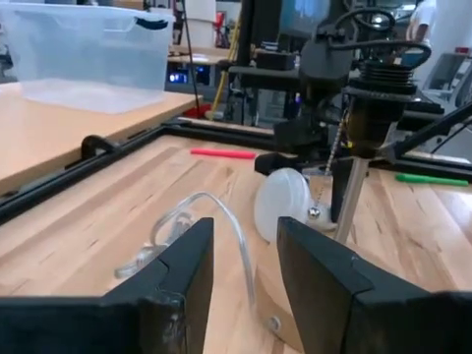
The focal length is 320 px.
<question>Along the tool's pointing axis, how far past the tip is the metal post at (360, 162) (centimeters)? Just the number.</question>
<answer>15.9</answer>
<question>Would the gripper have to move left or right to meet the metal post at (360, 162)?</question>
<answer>right</answer>
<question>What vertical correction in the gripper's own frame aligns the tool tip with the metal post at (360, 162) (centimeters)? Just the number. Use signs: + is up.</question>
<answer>-2.2</answer>
